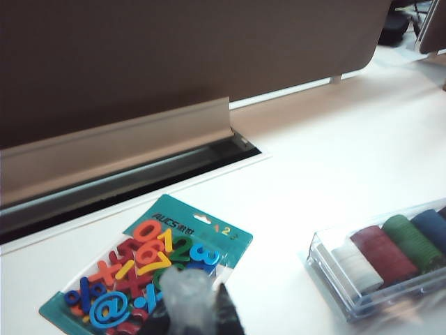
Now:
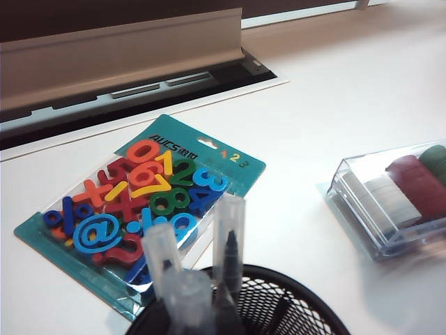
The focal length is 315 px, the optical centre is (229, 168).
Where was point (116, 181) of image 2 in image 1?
[124, 260]
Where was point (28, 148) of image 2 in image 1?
[49, 232]
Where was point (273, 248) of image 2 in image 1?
[260, 315]
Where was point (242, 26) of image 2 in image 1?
[231, 107]
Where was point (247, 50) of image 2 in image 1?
[236, 129]
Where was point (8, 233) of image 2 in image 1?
[34, 312]
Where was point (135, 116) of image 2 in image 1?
[140, 196]
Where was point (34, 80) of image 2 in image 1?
[54, 170]
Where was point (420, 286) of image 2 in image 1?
out of view
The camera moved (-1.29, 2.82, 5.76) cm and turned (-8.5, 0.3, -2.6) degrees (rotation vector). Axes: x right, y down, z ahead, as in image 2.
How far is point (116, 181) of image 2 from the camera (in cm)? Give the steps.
Match in image 1: (124, 260)
Lens distortion: small
Without the rotation = (124, 260) rotated by (8.5, -0.3, 2.6) degrees = (122, 206)
Shift in y = 206 - 181 = 25 px
Pixels from centre = 206 - 168 = 38 px
Depth = (focal length * move down - pixels from centre * move ahead) / shift = (315 * 2.82 - 38 * 5.76) / 25 = (888.3 - 218.88) / 25 = 669.42 / 25 = 26.8 cm
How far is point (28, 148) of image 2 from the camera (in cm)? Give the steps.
Match in image 1: (49, 232)
Lens distortion: small
Without the rotation = (49, 232) rotated by (8.5, -0.3, 2.6) degrees = (48, 176)
Shift in y = 176 - 148 = 28 px
Pixels from centre = 176 - 168 = 8 px
Depth = (focal length * move down - pixels from centre * move ahead) / shift = (315 * 2.82 - 8 * 5.76) / 28 = (888.3 - 46.08) / 28 = 842.22 / 28 = 30.1 cm
